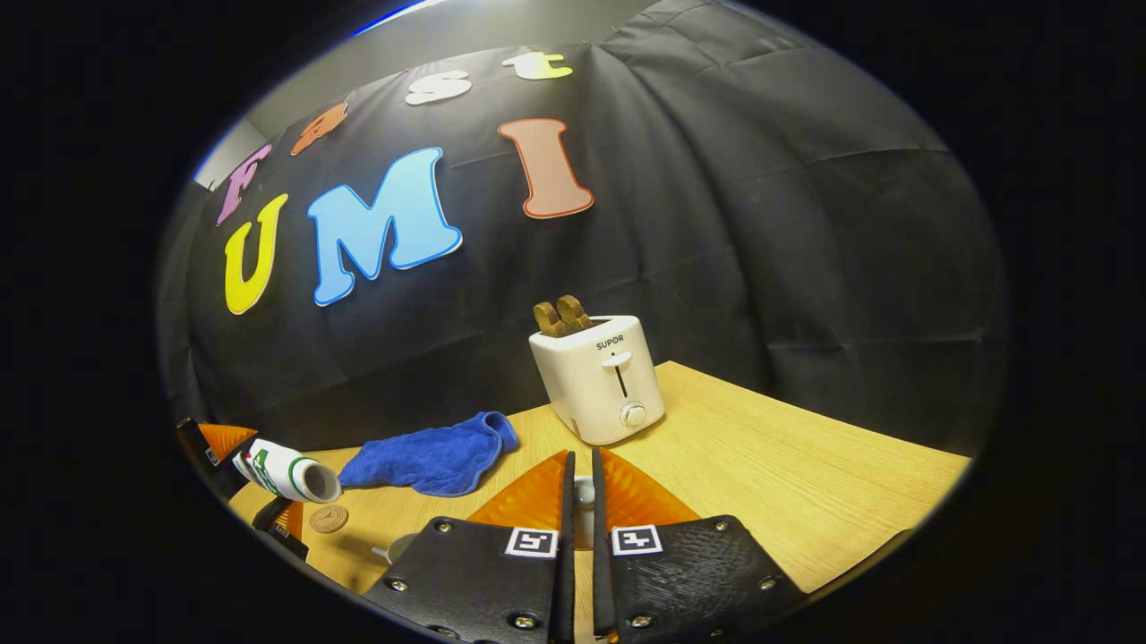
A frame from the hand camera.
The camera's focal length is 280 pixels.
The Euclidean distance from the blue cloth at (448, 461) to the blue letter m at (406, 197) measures 55.5 cm.
